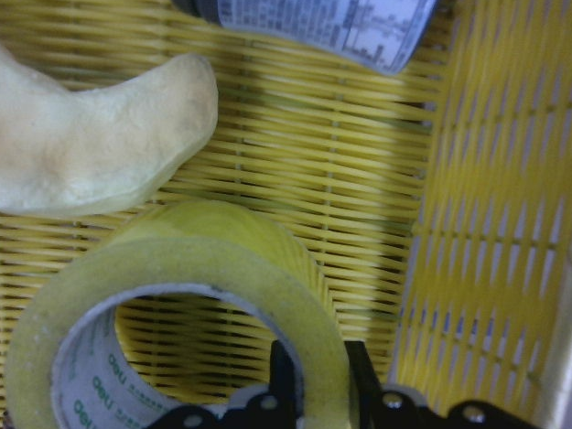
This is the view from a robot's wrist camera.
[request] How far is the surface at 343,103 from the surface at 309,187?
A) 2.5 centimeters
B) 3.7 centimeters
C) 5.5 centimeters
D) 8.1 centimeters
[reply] B
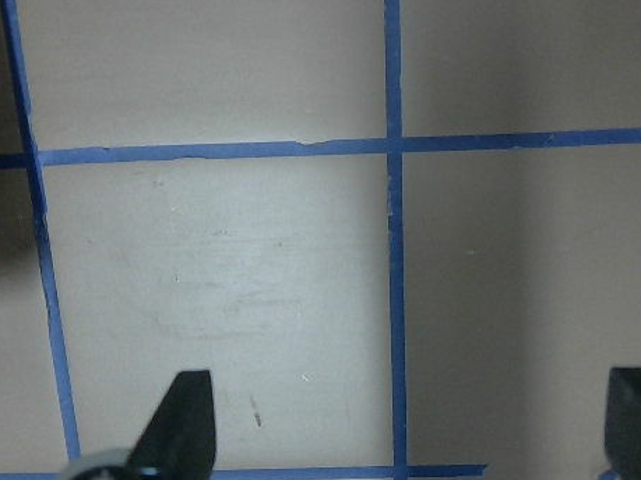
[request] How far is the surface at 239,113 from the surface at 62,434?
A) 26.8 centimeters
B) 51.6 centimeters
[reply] A
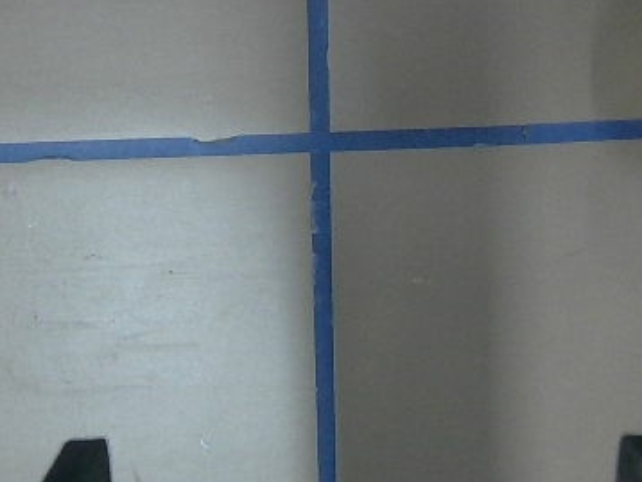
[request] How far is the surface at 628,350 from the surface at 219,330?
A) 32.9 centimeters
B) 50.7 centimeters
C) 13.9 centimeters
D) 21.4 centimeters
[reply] D
